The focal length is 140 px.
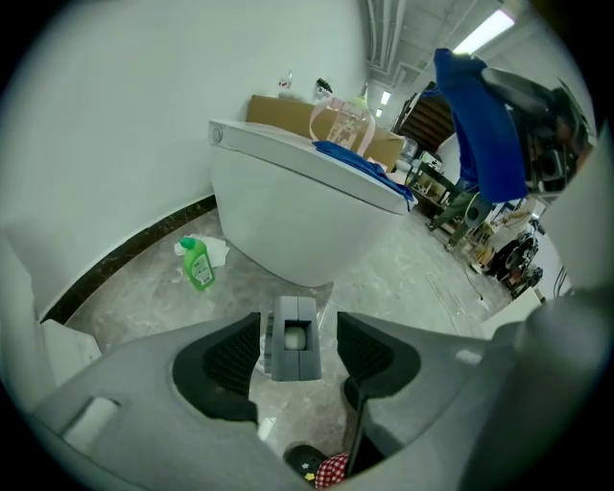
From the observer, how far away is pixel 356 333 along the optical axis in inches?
2.86

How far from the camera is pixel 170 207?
1.726 ft

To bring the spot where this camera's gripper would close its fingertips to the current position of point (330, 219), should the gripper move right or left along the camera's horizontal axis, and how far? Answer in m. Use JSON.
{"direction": "right", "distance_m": 0.058}

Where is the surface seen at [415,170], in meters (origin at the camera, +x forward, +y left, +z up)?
(2.351, -2.320, 1.499)

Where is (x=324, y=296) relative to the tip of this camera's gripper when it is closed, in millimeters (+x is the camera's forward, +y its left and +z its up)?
(480, -84, -176)

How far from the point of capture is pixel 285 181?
1.082 feet

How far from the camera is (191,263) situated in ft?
1.183

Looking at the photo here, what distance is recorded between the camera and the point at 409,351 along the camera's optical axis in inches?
1.74

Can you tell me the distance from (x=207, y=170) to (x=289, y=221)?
602mm

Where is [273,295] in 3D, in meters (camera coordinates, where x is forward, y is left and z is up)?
(0.532, 0.112, -0.204)

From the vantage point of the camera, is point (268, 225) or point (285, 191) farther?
point (268, 225)

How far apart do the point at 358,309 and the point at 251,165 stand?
67.0 cm

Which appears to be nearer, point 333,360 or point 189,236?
point 333,360

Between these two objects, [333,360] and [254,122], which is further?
[254,122]

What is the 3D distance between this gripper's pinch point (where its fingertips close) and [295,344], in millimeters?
38

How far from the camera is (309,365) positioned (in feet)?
0.333

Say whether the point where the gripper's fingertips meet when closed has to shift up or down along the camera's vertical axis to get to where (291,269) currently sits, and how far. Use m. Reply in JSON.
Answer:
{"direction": "down", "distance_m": 0.047}

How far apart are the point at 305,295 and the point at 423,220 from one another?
8.883 ft

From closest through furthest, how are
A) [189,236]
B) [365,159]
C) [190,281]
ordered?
[365,159]
[190,281]
[189,236]

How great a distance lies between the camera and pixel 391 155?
1.714ft

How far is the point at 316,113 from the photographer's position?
0.340 metres

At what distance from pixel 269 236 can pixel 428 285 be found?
1.153 meters

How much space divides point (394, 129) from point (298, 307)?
202.01 inches

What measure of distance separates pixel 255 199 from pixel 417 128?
5.160m

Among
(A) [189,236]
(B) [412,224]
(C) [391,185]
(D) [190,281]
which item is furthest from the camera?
(B) [412,224]

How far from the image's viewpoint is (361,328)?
6.9 cm

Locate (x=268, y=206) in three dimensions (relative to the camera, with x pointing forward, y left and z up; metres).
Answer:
(0.399, 0.099, 0.103)
